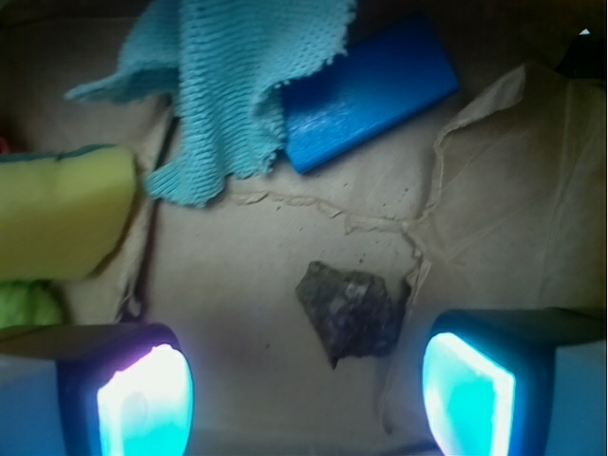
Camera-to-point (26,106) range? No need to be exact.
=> 0.12 meters.
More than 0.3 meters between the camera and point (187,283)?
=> No.
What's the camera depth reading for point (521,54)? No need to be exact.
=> 0.11 meters.
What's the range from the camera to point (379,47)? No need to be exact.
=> 0.10 meters.
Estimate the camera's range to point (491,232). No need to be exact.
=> 0.12 meters.
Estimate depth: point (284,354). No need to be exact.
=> 0.13 meters.
